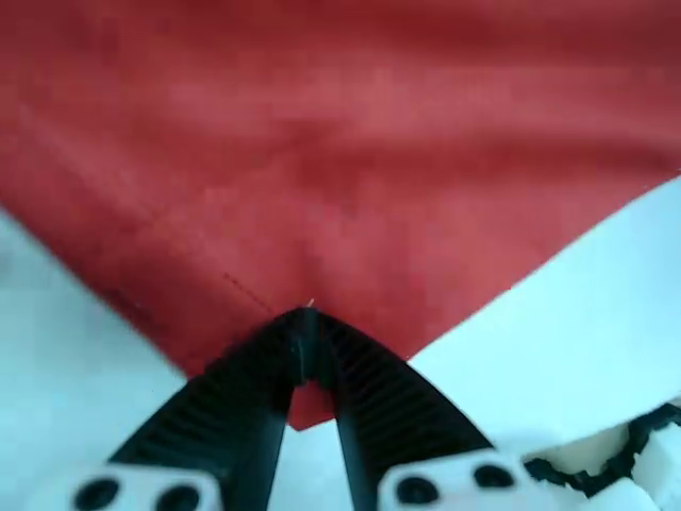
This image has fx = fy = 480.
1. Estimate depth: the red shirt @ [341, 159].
About 11.9cm
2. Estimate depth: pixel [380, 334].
About 14.2cm
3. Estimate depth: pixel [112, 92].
About 10.4cm
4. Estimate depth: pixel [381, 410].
About 9.2cm
